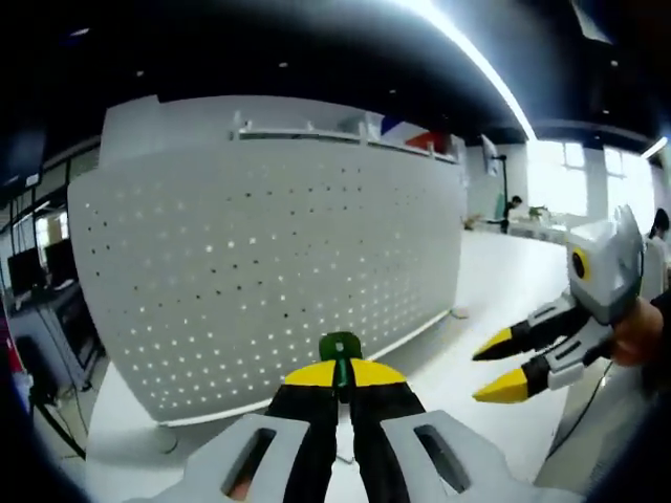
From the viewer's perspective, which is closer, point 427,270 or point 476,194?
point 427,270

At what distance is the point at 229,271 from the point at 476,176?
5386mm

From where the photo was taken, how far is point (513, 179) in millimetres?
3743

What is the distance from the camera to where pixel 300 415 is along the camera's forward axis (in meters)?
0.06

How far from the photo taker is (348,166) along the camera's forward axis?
0.29 metres

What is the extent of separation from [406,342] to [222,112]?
9.759 feet

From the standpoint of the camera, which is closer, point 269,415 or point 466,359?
point 269,415

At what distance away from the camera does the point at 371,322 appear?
0.37 meters

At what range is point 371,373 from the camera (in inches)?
3.39

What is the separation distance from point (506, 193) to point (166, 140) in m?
3.65

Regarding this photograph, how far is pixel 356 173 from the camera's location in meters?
0.30

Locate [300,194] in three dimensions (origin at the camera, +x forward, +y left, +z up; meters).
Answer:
(0.261, 0.047, 0.075)

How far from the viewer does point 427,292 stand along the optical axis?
0.45 metres

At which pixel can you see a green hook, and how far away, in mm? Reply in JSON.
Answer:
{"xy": [340, 349], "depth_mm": 115}

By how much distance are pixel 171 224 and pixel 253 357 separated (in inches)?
7.77

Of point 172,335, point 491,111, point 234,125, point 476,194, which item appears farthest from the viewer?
point 476,194

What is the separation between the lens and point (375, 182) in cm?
32.0

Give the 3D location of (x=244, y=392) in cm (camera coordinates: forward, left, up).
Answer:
(26.3, 13.9, -20.0)
